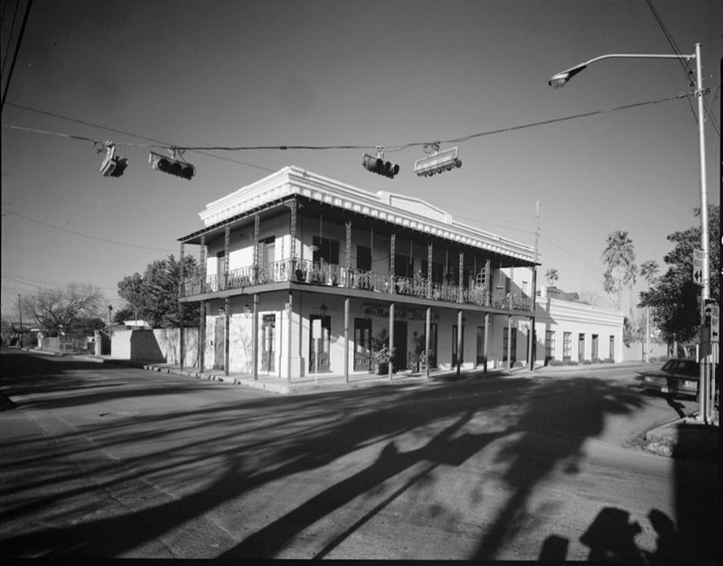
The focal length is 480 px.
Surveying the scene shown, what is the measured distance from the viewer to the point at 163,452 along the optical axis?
23.9ft

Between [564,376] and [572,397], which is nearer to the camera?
[572,397]

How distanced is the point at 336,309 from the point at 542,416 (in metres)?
11.6

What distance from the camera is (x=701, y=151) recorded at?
11.4 meters

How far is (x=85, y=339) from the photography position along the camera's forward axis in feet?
180

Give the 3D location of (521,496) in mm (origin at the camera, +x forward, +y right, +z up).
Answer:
(5613, 1879, -2509)

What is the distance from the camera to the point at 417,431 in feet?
30.4

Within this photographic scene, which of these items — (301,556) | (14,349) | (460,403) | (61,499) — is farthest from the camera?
(14,349)

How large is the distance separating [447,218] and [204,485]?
25.5 meters

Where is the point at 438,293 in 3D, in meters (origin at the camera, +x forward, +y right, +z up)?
(24.81, 4.00, -0.56)

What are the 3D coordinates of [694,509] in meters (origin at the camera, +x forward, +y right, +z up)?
(5.39, 3.75, -2.55)

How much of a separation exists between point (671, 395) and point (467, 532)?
15.0m

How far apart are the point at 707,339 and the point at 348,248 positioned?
12449 mm

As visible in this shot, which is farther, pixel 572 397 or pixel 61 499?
pixel 572 397

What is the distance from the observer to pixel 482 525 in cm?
470

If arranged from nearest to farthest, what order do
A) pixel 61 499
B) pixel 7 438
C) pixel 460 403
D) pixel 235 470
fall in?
pixel 61 499, pixel 235 470, pixel 7 438, pixel 460 403

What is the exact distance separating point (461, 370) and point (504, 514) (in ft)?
72.0

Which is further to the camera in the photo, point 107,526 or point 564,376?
point 564,376

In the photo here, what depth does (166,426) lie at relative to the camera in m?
9.43

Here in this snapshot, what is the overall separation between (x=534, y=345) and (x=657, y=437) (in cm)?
2643

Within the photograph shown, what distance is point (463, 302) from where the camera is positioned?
1015 inches

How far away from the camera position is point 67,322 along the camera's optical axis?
2559 inches

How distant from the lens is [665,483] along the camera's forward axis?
255 inches
